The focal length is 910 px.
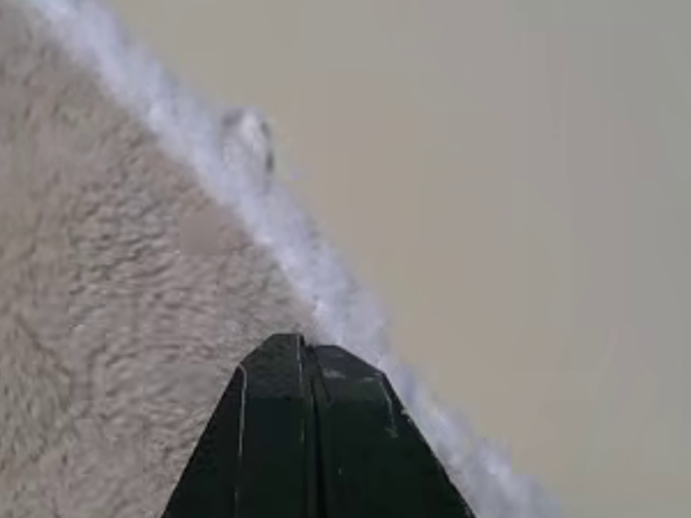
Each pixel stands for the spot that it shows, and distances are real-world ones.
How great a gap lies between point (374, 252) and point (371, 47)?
0.06 m

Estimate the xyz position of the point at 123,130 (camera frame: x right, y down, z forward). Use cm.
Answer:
(-3.6, -2.1, 14.6)

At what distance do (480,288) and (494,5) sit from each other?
80 millimetres

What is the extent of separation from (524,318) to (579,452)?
0.086 feet

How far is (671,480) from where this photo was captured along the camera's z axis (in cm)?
15.8

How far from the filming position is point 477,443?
0.493ft

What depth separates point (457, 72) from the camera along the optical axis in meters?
0.20

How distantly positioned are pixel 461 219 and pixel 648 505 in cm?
6.0

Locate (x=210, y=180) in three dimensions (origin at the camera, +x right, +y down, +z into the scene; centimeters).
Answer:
(-2.2, -1.3, 14.5)

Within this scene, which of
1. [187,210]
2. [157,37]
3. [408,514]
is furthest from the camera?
[157,37]

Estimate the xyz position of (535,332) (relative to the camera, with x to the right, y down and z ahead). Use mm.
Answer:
(33, 13, 169)

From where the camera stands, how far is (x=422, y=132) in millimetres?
191

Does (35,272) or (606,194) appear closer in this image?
(35,272)

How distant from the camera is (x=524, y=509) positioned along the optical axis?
14.5cm

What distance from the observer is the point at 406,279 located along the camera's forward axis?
0.17 m

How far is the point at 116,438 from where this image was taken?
11.5cm

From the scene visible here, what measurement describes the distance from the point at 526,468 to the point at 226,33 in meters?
0.11

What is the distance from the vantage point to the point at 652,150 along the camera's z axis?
20.2 cm

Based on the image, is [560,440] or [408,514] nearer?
[408,514]

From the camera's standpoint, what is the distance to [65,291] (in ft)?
0.41

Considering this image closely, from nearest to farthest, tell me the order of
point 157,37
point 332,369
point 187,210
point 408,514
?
point 408,514
point 332,369
point 187,210
point 157,37

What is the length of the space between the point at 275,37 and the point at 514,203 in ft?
0.20
